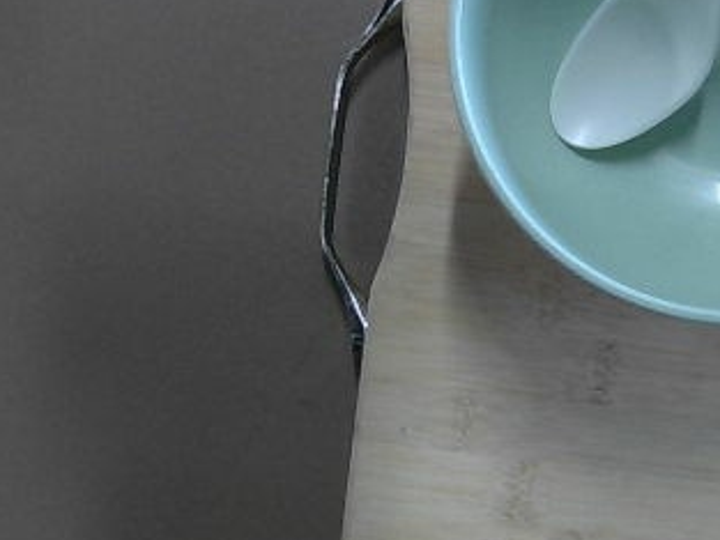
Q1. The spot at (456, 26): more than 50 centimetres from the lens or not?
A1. No

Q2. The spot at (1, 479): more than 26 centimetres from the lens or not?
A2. Yes

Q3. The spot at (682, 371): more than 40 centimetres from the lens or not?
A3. No

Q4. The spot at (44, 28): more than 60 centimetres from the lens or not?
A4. No

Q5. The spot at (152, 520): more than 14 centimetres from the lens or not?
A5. Yes

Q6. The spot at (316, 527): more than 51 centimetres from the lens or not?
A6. No

